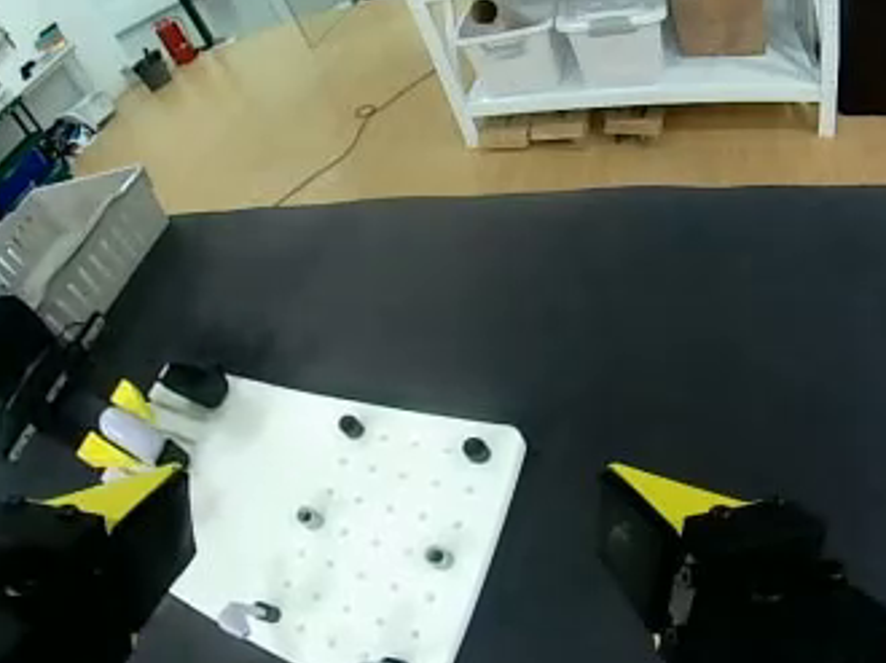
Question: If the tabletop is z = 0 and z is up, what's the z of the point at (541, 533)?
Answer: 0.0 inches

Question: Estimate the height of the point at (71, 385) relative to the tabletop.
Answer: 2.6 inches

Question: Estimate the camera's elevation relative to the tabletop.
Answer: 10.7 inches

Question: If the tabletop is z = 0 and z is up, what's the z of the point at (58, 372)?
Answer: 3.2 inches

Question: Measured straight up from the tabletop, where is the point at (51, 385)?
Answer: 3.1 inches

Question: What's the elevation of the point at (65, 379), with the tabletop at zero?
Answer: 2.9 inches

